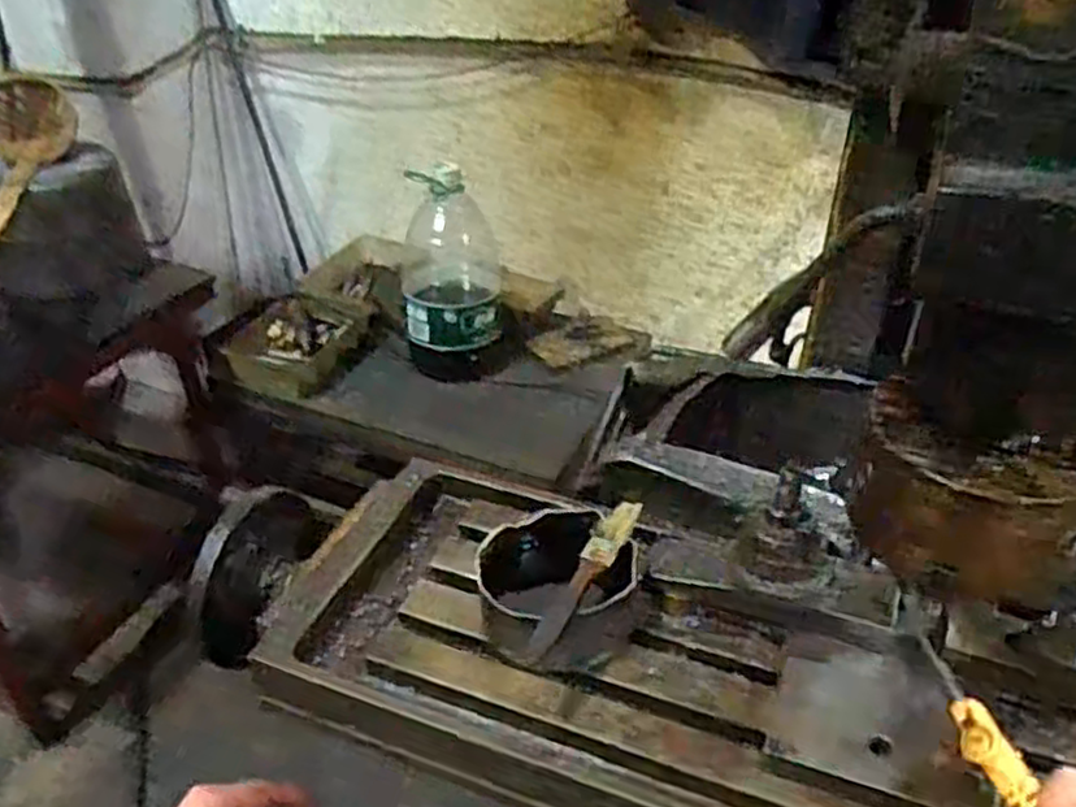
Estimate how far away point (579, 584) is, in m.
0.579
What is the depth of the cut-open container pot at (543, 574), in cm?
61.7
